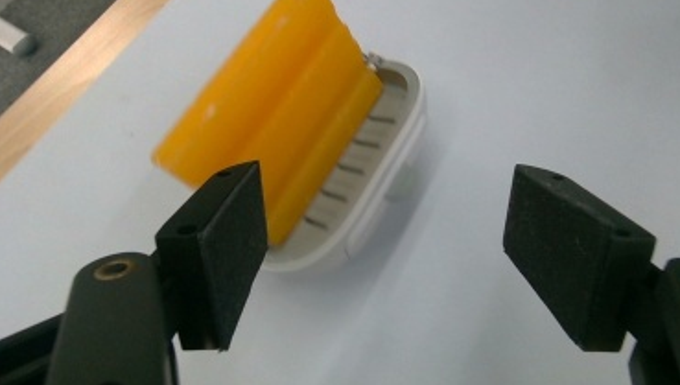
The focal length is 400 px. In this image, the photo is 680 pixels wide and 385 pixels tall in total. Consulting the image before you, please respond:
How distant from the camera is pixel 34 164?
0.28 meters

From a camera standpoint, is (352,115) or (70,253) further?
(70,253)

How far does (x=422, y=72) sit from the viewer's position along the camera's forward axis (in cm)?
26.8

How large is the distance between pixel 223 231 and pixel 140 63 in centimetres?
26.7

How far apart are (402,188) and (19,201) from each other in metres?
0.25

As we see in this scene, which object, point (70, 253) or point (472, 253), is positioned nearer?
point (472, 253)

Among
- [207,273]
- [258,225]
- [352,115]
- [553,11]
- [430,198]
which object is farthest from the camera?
[553,11]

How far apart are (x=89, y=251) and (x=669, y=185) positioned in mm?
352

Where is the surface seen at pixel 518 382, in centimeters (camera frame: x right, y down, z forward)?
(9.3, 9.9, 20.0)

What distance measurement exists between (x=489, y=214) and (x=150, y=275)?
0.656ft

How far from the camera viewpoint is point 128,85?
294mm

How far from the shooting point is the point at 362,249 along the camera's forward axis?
23.4 cm

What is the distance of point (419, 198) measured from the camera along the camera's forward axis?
0.24 m

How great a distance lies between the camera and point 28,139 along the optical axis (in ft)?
1.02

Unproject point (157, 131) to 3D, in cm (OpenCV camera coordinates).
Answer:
(-12.3, -4.1, 27.6)

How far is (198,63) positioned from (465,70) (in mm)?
188

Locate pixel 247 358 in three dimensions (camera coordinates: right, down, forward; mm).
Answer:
(-50, 91, 220)

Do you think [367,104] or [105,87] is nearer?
[367,104]

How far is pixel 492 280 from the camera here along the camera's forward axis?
8.63 inches

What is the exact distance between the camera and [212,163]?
18.5 cm

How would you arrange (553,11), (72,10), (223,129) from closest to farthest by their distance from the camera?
(223,129) < (553,11) < (72,10)

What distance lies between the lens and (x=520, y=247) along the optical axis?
0.10m

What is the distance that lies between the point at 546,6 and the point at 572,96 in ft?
0.24
